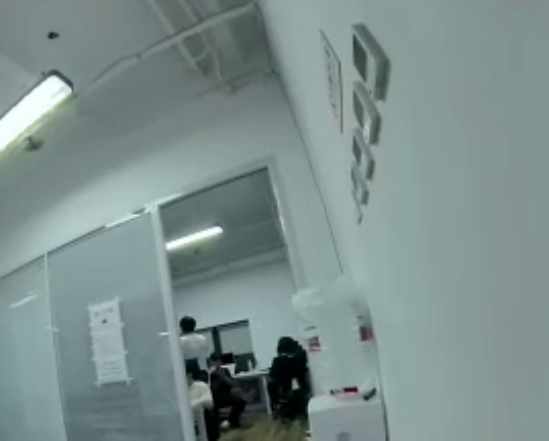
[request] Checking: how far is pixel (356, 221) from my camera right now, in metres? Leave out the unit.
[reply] 1.062
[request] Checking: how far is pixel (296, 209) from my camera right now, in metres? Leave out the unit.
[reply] 2.108
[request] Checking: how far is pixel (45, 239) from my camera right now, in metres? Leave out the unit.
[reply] 2.535
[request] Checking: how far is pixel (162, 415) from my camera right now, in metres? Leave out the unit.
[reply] 1.769
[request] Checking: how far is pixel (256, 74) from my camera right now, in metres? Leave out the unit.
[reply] 2.659
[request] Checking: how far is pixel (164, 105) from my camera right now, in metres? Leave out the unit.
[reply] 2.775
